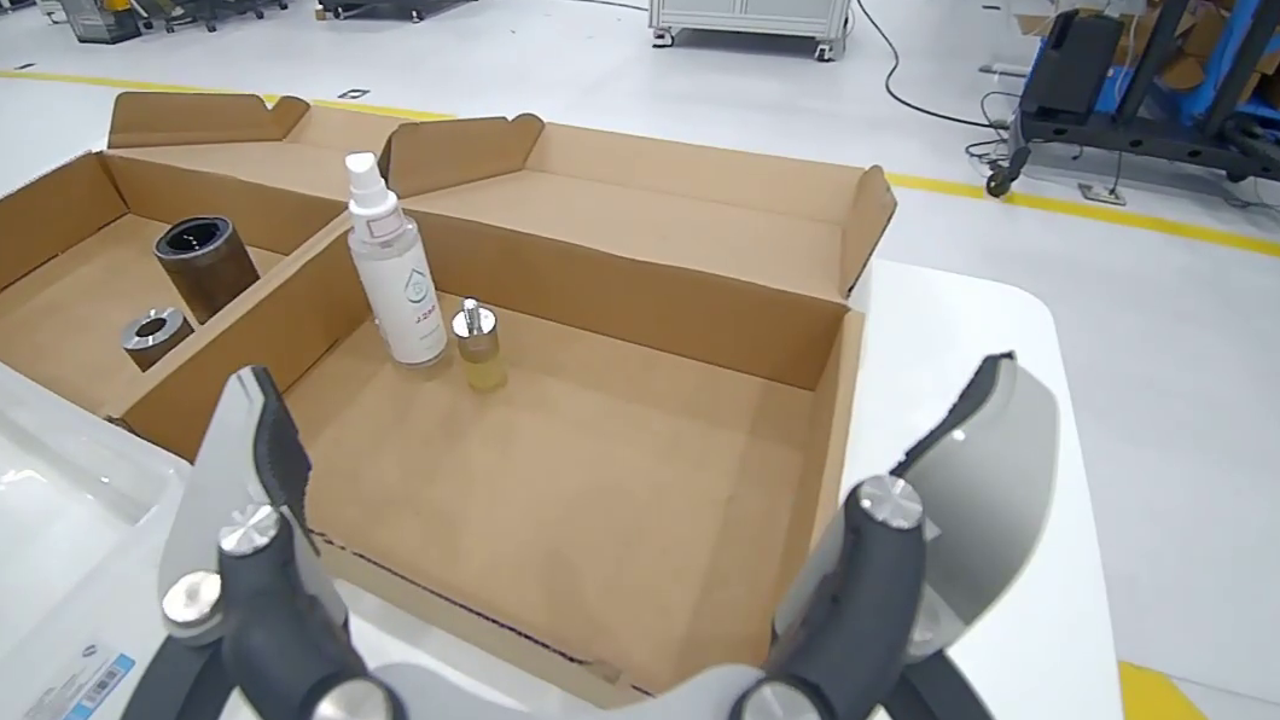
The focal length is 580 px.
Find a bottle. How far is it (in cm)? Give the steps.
Location: (385, 239)
Opposite edges: (357, 269), (423, 249)
Span in the image = √((423 - 357)² + (269 - 249)²) = 69 px
Actual span ≈ 3.9 cm
Depth = focal length · actual span / span in the image = 580 · 3.9 / 69 = 32.8 cm
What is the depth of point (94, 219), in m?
0.524
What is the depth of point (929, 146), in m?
2.017
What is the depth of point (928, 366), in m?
0.371
